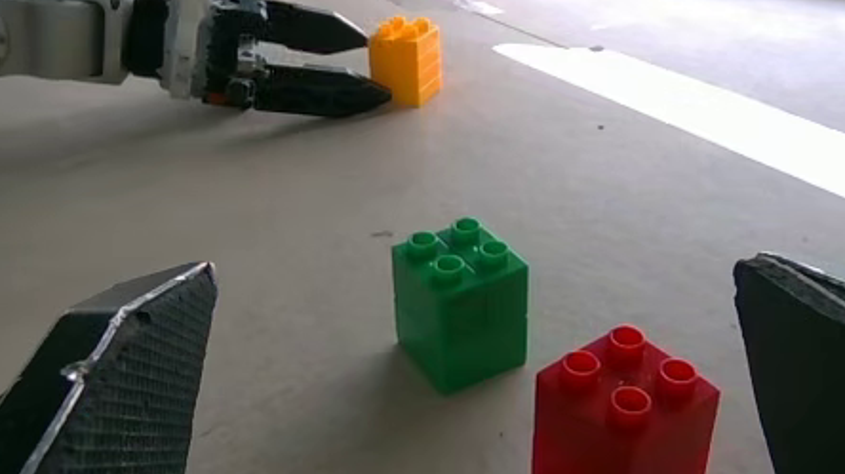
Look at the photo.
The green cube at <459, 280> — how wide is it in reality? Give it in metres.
Probably around 0.040 metres.

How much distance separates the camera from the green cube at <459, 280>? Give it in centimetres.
21.4 centimetres, roughly.

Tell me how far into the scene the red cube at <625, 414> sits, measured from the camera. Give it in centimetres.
I'd estimate 16.1 centimetres.

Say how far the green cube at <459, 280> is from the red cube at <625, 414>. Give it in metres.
Approximately 0.067 metres.

